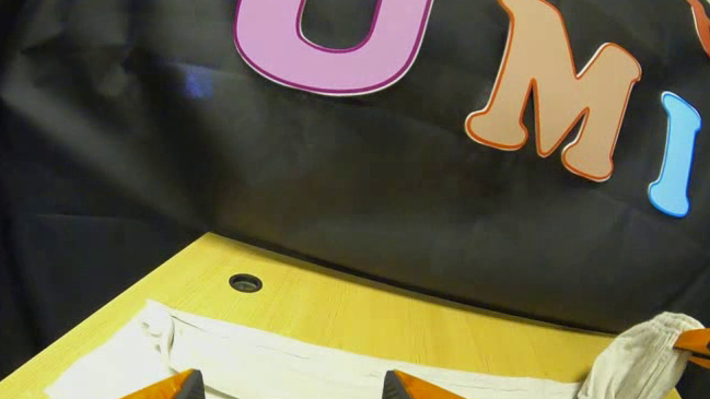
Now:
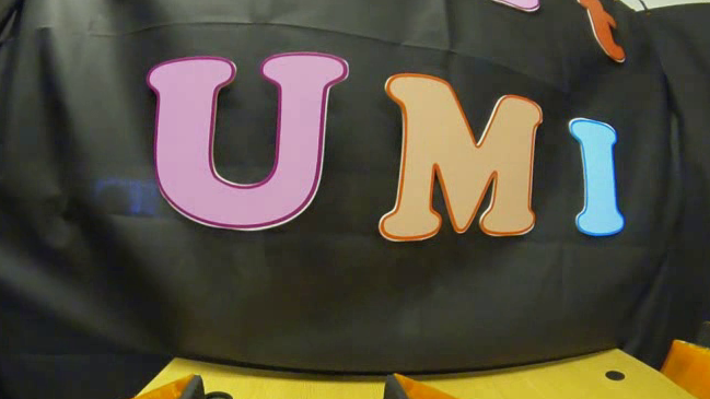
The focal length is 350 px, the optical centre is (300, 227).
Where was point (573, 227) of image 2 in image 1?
[644, 194]
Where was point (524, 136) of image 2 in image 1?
[621, 86]
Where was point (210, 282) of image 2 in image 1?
[269, 151]
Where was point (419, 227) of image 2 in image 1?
[504, 136]
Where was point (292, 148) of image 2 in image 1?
[391, 22]
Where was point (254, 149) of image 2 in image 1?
[348, 19]
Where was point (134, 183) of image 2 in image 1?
[208, 37]
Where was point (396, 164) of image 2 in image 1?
[495, 67]
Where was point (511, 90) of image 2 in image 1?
[615, 40]
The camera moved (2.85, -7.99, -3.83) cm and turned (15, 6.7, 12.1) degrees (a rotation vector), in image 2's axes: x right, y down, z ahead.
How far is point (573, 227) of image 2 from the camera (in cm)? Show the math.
Same point in image 1: (644, 194)
Lens distortion: too large to triangulate
Depth by eye ~ 53.4 cm
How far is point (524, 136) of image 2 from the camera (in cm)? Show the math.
Same point in image 1: (621, 86)
Lens distortion: too large to triangulate
Depth by eye ~ 50.4 cm
